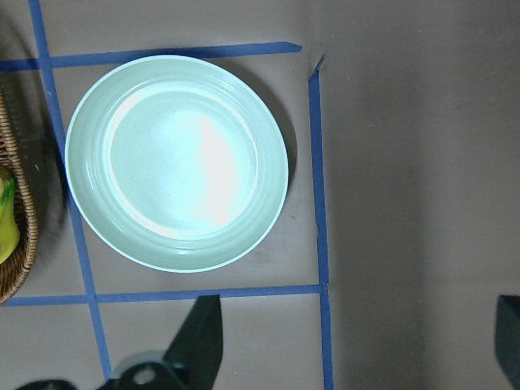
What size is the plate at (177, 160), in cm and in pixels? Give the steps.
Actual span ≈ 19.5 cm
Opposite edges: (65, 163), (287, 163)
Span in pixels = 287 - 65 = 222 px
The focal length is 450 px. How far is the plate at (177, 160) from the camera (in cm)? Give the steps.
Distance from the camera = focal length · actual span / span in pixels = 450 · 19.5 / 222 = 39.5 cm
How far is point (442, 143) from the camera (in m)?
0.418
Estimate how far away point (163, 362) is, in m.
0.107
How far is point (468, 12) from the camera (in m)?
0.385
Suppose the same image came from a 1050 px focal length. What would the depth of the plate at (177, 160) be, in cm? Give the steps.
Distance from the camera = focal length · actual span / span in pixels = 1050 · 19.5 / 222 = 92.2 cm
